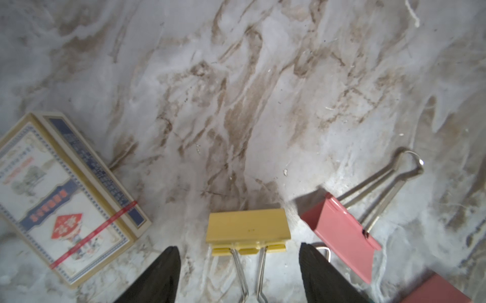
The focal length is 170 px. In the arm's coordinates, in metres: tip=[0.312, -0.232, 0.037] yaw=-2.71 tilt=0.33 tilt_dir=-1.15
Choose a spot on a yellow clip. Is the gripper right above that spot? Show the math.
Yellow clip: pixel (247, 226)
Where the gripper would land: (240, 246)
Gap right in the image ≈ 0.006 m
Gap up in the image ≈ 0.010 m
Image right, in the arm's axes = (cos(yaw), sin(yaw)) = (cos(-2.71), sin(-2.71)) = (-0.908, -0.418)
Image up, in the arm's axes = (-sin(yaw), cos(yaw)) = (0.418, -0.908)
Move = gap right × image right + gap up × image up = 0.006 × (-0.908, -0.418) + 0.010 × (0.418, -0.908) = (-0.001, -0.012) m
New position = tip + move = (0.312, -0.232) + (-0.001, -0.012) = (0.311, -0.244) m
Distance to move = √((-0.001)² + (-0.012)²) = 0.012 m
Lined up (within 0.02 m)? 0.012 < 0.02, so yes
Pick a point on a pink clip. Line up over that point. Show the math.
Pink clip: pixel (341, 228)
Where the gripper would land: (240, 246)
Gap right in the image ≈ 0.063 m
Gap up in the image ≈ 0.008 m
Image right, in the arm's axes = (cos(yaw), sin(yaw)) = (cos(-2.71), sin(-2.71)) = (-0.908, -0.418)
Image up, in the arm's axes = (-sin(yaw), cos(yaw)) = (0.418, -0.908)
Move = gap right × image right + gap up × image up = 0.063 × (-0.908, -0.418) + 0.008 × (0.418, -0.908) = (-0.054, -0.034) m
New position = tip + move = (0.312, -0.232) + (-0.054, -0.034) = (0.258, -0.266) m
Distance to move = √((-0.054)² + (-0.034)²) = 0.064 m
Lined up before the move (within 0.02 m)? 0.064 ≥ 0.02, so no
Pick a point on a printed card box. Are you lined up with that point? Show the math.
Printed card box: pixel (61, 194)
Where the gripper would land: (240, 246)
Gap right in the image ≈ -0.103 m
Gap up in the image ≈ 0.031 m
Image right, in the arm's axes = (cos(yaw), sin(yaw)) = (cos(-2.71), sin(-2.71)) = (-0.908, -0.418)
Image up, in the arm's axes = (-sin(yaw), cos(yaw)) = (0.418, -0.908)
Move = gap right × image right + gap up × image up = -0.103 × (-0.908, -0.418) + 0.031 × (0.418, -0.908) = (0.106, 0.015) m
New position = tip + move = (0.312, -0.232) + (0.106, 0.015) = (0.418, -0.217) m
Distance to move = √(0.106² + 0.015²) = 0.107 m
Lined up (within 0.02 m)? 0.107 ≥ 0.02, so no
